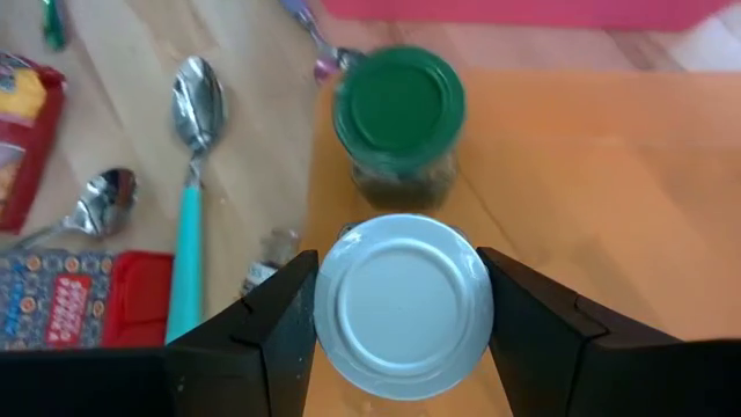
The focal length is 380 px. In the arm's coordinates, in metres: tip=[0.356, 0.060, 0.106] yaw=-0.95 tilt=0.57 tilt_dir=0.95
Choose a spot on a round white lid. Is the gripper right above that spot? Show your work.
Round white lid: at (403, 304)
Going straight down, the gripper lands at: (405, 270)
Gap right in the picture ≈ 0.001 m
Gap up in the picture ≈ -0.008 m
Picture right, in the arm's axes = (cos(yaw), sin(yaw)) = (cos(-0.95), sin(-0.95)) = (0.582, -0.813)
Picture up, in the arm's axes = (-sin(yaw), cos(yaw)) = (0.813, 0.582)
Move = gap right · picture right + gap up · picture up = 0.001 · (0.582, -0.813) + (-0.008) · (0.813, 0.582) = (-0.006, -0.005) m
Target = tip + move = (0.356, 0.060) + (-0.006, -0.005) = (0.350, 0.055) m
Distance to move = √((-0.006)² + (-0.005)²) = 0.008 m
Lined up (within 0.02 m)? 0.008 < 0.02, so yes
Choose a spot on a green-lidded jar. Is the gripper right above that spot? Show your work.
Green-lidded jar: at (400, 116)
Going straight down, the gripper lands at: (405, 270)
Gap right in the picture ≈ -0.002 m
Gap up in the picture ≈ 0.049 m
Picture right, in the arm's axes = (cos(yaw), sin(yaw)) = (cos(-0.95), sin(-0.95)) = (0.582, -0.813)
Picture up, in the arm's axes = (-sin(yaw), cos(yaw)) = (0.813, 0.582)
Move = gap right · picture right + gap up · picture up = -0.002 · (0.582, -0.813) + 0.049 · (0.813, 0.582) = (0.039, 0.030) m
Target = tip + move = (0.356, 0.060) + (0.039, 0.030) = (0.395, 0.090) m
Distance to move = √(0.039² + 0.030²) = 0.049 m
Lined up (within 0.02 m)? 0.049 ≥ 0.02, so no
